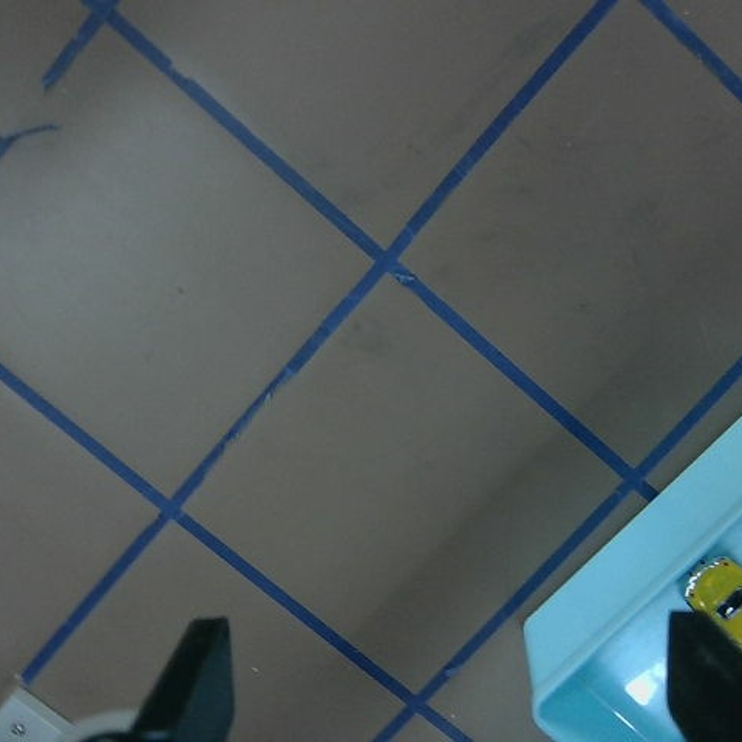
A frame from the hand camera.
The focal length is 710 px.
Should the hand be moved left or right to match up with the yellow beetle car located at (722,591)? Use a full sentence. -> Measured against the claw, the yellow beetle car located at (722,591) lies right.
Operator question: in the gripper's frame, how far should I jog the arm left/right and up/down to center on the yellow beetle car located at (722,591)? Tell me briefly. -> Move 8.6 inches to the right and 5.0 inches down.
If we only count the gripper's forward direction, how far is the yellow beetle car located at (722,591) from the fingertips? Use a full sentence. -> For the fingertips to be even with the yellow beetle car located at (722,591), the arm must advance 13.0 inches.
